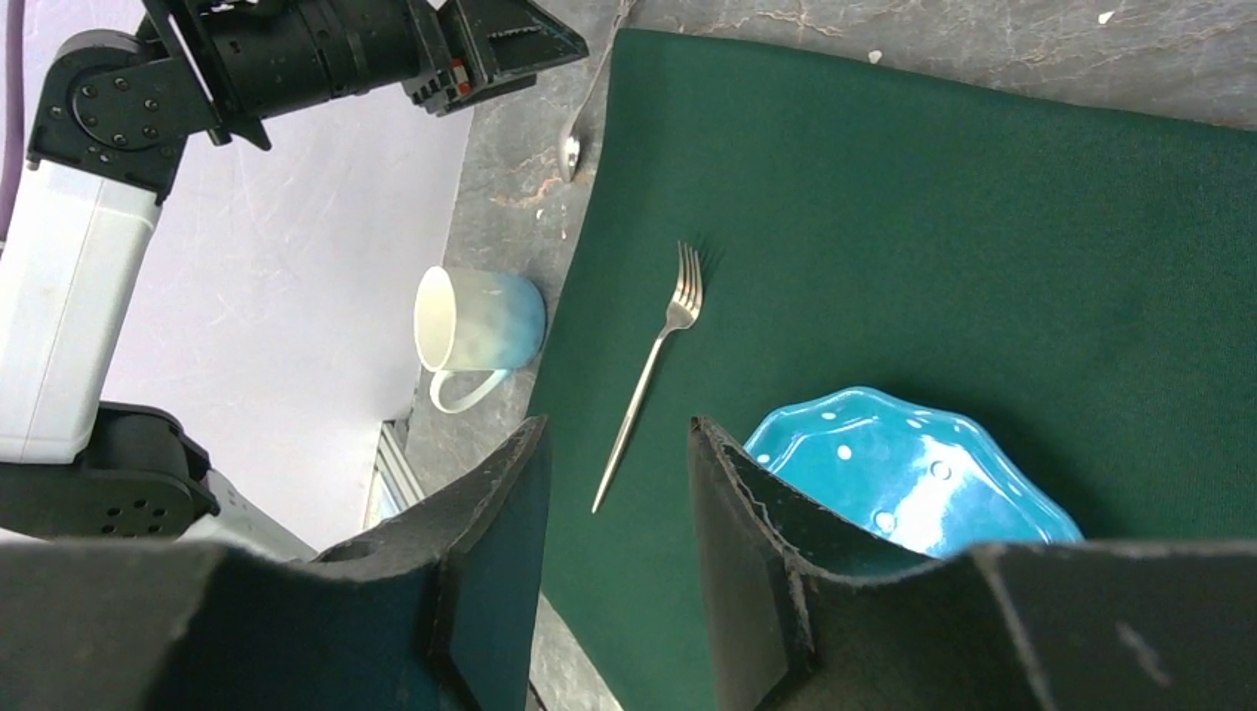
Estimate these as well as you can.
Q: Pushing the mug seen at x=478, y=307 in a straight line until it touches the silver fork seen at x=687, y=296: which way does the mug seen at x=478, y=307 travel in the camera's view, right or left?
1: left
2: right
A: 2
Q: After trading the spots of the mug seen at x=478, y=307 and the silver fork seen at x=687, y=296, which way would the mug seen at x=478, y=307 have moved in the picture, right or left?
1: right
2: left
A: 1
Q: Suppose a haze effect is added that grows stronger toward the top of the picture; which of the silver fork seen at x=687, y=296 or the silver spoon seen at x=569, y=141 looks hazier?
1: the silver fork
2: the silver spoon
A: 2
